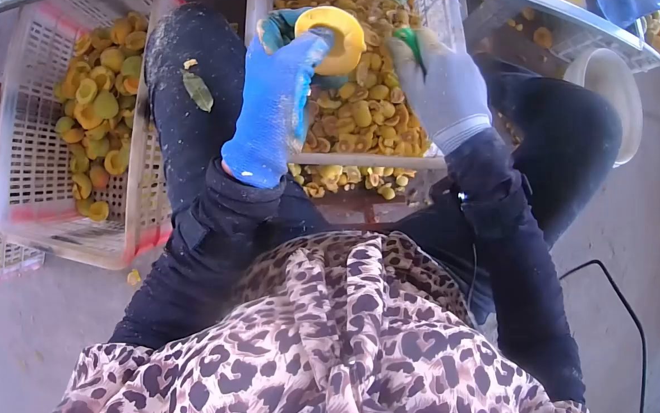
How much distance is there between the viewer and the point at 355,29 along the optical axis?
260 millimetres

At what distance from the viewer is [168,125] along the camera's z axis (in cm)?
35.1

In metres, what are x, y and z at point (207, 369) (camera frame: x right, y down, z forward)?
(-0.065, 0.095, 0.172)

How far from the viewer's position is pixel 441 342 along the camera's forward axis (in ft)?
0.642

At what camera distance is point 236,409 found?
152 millimetres

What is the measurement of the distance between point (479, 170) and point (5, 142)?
753 millimetres

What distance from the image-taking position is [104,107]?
590 mm

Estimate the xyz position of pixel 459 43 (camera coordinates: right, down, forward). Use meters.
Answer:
(0.218, -0.248, 0.479)

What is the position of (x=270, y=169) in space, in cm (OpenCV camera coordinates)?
(-4.6, -2.9, 26.6)

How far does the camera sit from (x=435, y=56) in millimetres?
263

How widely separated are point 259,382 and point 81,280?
33.45 inches

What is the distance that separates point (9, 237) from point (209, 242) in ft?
1.685

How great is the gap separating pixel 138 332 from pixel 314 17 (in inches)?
12.19

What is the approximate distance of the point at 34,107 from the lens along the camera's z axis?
50.6 centimetres

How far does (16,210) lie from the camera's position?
0.486m

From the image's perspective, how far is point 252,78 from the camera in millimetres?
257

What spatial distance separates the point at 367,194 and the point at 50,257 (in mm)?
880

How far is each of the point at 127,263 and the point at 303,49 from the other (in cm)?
41.5
